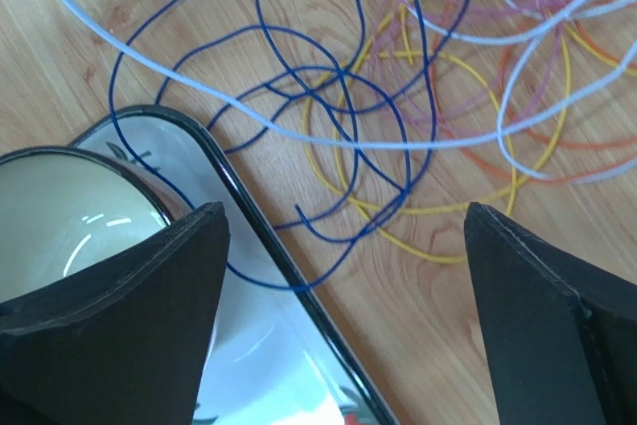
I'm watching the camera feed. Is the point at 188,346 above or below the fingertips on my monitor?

below

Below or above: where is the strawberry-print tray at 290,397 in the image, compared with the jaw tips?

below

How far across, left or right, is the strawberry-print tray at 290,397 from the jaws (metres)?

0.026 to the left

